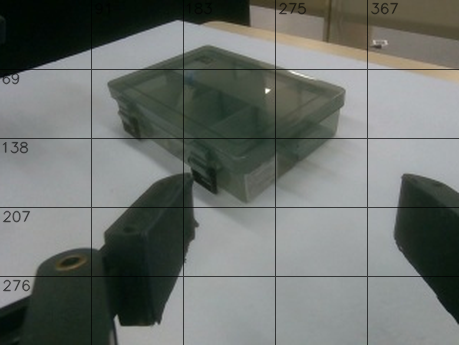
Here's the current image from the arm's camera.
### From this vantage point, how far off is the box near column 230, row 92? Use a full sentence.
The z-distance from the camera to the box near column 230, row 92 is 30.1 centimeters.

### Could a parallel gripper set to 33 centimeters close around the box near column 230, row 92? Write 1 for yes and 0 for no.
1

